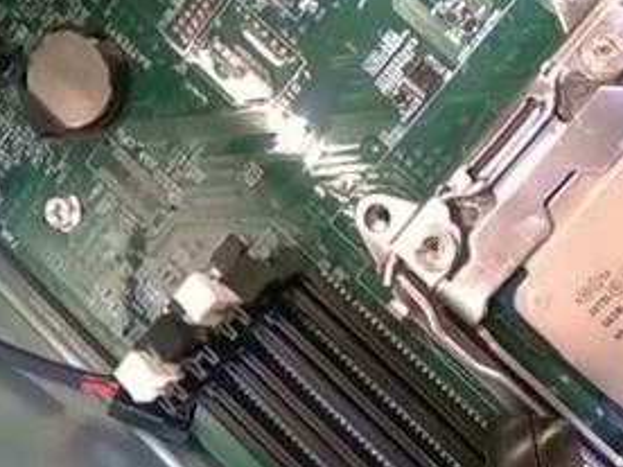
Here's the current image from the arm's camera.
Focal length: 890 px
[INFO] the surface at <443, 242> depth estimate: 0.158 metres
[INFO] the surface at <486, 226>-the surface at <244, 350> closer to camera: the surface at <486, 226>
[INFO] the surface at <136, 380> z-depth: 0.175 metres
